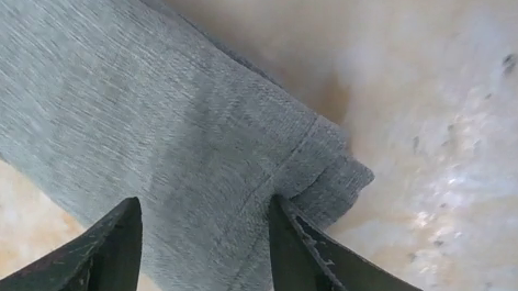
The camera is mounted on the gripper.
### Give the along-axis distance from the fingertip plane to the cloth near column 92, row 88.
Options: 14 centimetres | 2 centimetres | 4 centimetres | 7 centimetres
4 centimetres

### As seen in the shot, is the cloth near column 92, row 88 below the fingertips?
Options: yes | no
no

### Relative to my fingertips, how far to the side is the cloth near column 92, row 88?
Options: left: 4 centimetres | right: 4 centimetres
left: 4 centimetres

